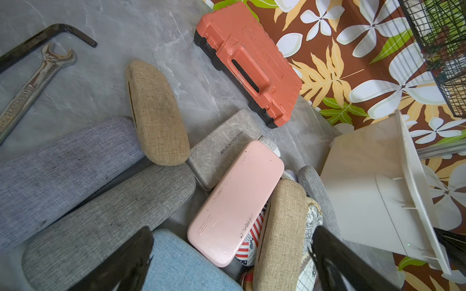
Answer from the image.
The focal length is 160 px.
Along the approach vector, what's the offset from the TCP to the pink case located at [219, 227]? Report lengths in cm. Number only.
8.1

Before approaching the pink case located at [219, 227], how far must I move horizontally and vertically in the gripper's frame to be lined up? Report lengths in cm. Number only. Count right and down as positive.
[-1.6, 9.9]

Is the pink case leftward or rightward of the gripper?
left

